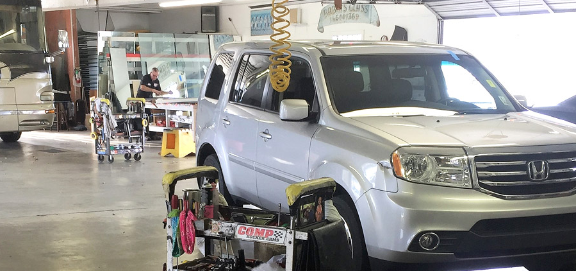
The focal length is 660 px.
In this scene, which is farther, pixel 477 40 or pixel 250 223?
pixel 477 40

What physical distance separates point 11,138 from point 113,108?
8.93 feet

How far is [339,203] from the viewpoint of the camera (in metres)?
4.22

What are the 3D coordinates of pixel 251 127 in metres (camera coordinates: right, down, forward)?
(-0.30, -0.06, 5.33)

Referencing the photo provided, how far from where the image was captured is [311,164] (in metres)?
4.52

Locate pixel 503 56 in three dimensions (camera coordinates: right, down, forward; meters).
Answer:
(4.44, -1.63, 13.87)

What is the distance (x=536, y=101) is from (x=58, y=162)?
9.27 metres

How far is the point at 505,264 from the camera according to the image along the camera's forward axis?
3982 mm

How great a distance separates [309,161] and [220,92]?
185cm

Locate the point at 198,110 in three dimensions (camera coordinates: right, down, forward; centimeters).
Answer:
(-87, -24, 644)

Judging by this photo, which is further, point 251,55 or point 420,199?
point 251,55

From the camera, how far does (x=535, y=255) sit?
13.0 feet

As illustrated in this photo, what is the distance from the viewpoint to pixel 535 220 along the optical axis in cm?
391

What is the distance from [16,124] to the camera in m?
12.3

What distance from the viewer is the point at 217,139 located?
19.4 feet

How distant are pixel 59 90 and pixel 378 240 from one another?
16454mm

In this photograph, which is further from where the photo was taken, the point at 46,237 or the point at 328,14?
the point at 328,14

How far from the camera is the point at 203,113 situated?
6329 mm

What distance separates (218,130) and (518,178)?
2.81 m

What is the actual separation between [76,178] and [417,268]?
6646 mm

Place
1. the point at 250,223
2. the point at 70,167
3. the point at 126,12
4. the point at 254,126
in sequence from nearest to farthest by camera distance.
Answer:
1. the point at 250,223
2. the point at 254,126
3. the point at 70,167
4. the point at 126,12

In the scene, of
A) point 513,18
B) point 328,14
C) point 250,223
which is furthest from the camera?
point 328,14

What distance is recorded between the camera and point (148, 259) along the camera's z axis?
527cm
